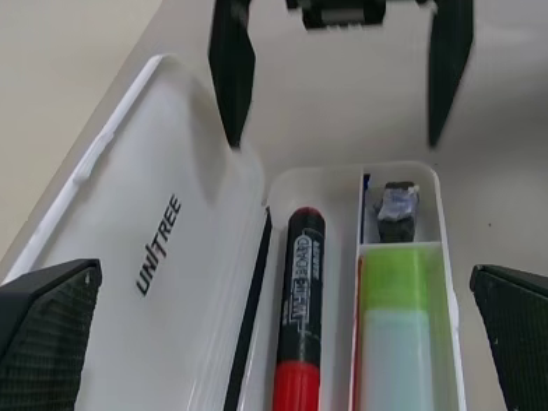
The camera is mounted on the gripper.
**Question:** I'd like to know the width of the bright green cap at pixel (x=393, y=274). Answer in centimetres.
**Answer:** roughly 2.7 cm

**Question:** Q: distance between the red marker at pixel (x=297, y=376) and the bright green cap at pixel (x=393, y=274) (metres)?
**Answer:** roughly 0.067 m

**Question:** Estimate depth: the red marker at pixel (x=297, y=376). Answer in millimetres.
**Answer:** roughly 204 mm

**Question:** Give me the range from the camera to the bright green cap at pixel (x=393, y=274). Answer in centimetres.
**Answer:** roughly 23.9 cm

